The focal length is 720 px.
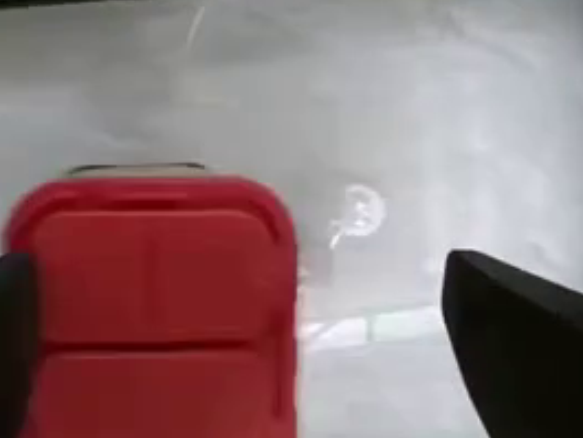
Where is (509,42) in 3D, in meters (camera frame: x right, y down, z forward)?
(0.062, -0.051, 0.216)

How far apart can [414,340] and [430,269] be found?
0.021 m

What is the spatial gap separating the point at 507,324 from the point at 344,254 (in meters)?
0.116

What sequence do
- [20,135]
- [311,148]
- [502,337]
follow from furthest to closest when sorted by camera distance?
[311,148] > [20,135] > [502,337]

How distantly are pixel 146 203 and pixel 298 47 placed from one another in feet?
0.364

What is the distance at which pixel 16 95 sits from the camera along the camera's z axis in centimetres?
18.2

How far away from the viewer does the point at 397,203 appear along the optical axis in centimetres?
21.3

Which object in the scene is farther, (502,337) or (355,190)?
(355,190)

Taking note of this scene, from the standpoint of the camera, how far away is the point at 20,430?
100 mm

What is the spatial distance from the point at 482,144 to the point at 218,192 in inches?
5.19

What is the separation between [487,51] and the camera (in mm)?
214

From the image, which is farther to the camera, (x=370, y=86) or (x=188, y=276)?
(x=370, y=86)

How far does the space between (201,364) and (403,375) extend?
125mm

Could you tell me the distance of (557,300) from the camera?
92mm

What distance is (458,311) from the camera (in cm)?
10.8

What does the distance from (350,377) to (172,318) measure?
121 millimetres

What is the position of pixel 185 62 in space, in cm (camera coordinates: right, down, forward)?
(-2.9, -4.3, 19.3)

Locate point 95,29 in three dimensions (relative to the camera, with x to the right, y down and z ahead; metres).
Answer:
(-0.053, -0.051, 0.185)

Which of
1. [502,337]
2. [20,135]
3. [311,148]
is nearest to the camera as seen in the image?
[502,337]

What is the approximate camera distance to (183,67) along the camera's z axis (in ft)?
0.632

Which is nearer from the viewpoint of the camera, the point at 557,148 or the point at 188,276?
the point at 188,276

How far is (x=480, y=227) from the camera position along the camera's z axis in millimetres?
220

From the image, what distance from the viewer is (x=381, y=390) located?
218mm
